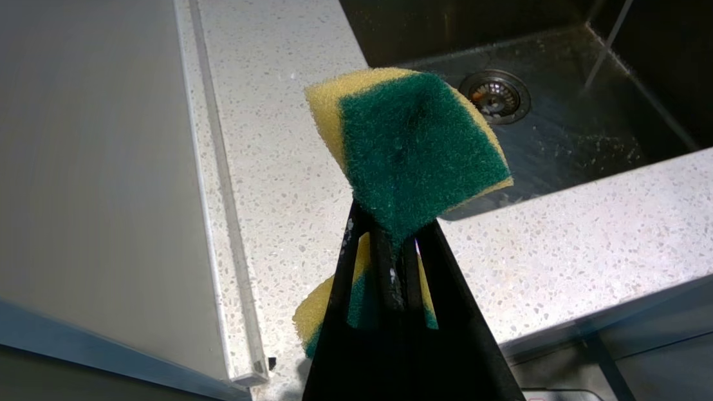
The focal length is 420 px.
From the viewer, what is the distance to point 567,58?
2.417 feet

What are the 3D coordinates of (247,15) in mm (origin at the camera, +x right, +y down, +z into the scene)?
(-121, -201, 463)

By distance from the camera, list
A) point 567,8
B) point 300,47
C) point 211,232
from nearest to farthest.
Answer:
point 211,232, point 300,47, point 567,8

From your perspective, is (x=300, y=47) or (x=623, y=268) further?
(x=300, y=47)

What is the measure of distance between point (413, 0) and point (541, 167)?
312 millimetres

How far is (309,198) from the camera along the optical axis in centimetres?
35.1

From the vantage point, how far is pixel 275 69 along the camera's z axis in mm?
426

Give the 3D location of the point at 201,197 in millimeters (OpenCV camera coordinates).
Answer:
(-113, -2, 302)

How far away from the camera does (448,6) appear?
0.660 meters

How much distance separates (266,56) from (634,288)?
385 millimetres

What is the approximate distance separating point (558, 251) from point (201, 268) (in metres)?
0.258

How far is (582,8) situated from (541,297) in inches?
25.03

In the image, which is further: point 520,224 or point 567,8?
point 567,8

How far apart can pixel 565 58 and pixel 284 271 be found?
66.1 cm

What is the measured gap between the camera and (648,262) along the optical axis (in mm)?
313

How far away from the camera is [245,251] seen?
1.067ft

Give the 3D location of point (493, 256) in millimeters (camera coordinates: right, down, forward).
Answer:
(102, 43, 317)

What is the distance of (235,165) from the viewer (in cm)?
36.7

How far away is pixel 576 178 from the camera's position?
0.624 metres

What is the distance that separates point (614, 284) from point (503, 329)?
9.2cm

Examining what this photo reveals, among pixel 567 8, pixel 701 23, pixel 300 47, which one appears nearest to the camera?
pixel 300 47

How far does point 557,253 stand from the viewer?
31.8 centimetres

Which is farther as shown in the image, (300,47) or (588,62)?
(588,62)
